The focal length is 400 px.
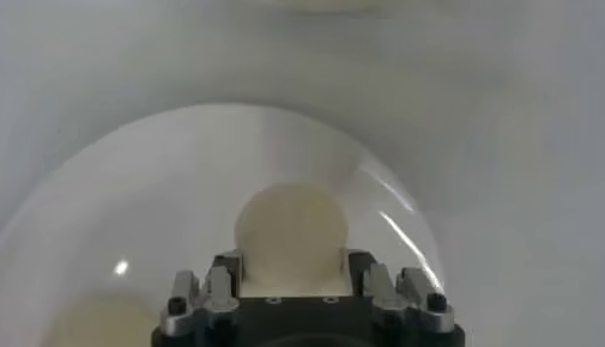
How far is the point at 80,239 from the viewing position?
0.782 ft

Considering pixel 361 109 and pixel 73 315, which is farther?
pixel 361 109

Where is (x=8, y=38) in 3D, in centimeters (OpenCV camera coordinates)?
(-18.4, -8.4, 23.2)

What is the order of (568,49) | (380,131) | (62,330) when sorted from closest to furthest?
(62,330)
(380,131)
(568,49)

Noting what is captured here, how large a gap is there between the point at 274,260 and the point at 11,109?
0.19 m

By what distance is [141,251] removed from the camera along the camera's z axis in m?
0.25

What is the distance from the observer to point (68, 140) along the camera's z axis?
0.799ft

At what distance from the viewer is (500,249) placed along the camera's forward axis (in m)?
0.33

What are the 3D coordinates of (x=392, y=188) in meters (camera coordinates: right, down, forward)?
(0.062, 0.010, 0.282)

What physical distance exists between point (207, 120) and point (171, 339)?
14.4 cm

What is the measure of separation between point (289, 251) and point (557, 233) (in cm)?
25.5

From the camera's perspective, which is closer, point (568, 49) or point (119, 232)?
point (119, 232)

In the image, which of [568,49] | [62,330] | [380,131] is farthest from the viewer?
[568,49]

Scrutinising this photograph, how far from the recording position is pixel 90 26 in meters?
0.24

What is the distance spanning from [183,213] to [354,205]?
117 mm

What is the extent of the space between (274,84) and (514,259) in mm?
242

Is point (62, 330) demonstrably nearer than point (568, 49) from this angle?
Yes

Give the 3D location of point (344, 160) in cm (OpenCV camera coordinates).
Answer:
(2.8, -0.9, 27.3)

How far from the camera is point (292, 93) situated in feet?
0.92

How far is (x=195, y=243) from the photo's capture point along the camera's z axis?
0.26 m

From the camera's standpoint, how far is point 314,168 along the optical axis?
10.68 inches

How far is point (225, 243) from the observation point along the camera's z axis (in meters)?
0.27

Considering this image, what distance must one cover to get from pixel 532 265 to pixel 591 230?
6.5cm
